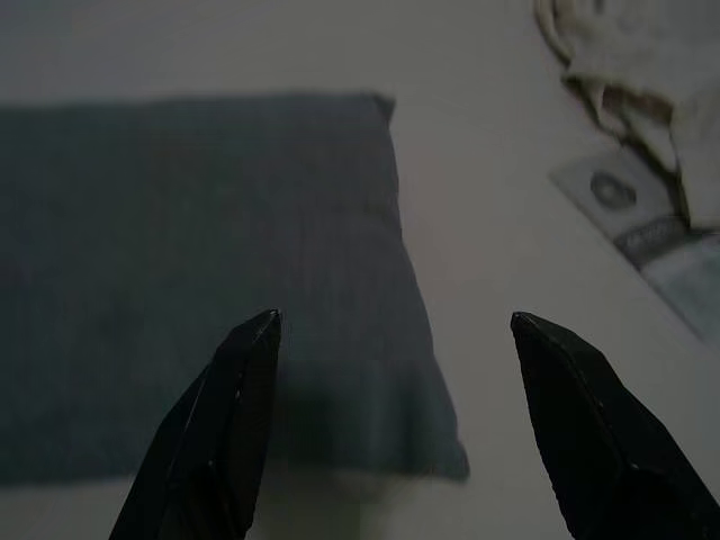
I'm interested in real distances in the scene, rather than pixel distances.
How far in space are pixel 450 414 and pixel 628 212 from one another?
29.0cm

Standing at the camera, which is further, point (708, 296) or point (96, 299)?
point (708, 296)

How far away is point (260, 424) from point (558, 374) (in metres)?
0.06

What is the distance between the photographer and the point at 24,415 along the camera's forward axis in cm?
19.8

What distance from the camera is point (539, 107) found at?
0.50 meters

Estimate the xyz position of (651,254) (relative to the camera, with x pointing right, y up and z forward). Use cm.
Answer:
(25.2, 0.9, 39.1)

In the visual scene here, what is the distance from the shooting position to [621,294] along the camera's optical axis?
0.36 m

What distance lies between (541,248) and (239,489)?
14.13 inches

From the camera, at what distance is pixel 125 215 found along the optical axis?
0.803 feet

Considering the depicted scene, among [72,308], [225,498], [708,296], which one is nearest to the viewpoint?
[225,498]

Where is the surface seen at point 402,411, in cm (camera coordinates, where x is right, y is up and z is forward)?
(2.1, -7.4, 23.1)

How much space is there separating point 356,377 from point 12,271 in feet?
0.58

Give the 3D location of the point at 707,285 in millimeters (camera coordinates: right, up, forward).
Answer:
(290, -17, 377)

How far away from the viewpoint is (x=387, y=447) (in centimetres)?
22.8

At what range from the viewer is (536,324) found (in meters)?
0.10

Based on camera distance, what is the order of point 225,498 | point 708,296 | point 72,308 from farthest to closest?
point 708,296, point 72,308, point 225,498

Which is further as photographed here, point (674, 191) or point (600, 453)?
point (674, 191)

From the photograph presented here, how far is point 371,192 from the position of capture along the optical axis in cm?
27.8

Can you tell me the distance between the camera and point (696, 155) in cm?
42.5

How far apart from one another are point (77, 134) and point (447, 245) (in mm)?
272

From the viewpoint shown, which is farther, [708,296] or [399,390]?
[708,296]

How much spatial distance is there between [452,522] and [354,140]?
24.1cm

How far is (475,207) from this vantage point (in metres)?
0.40
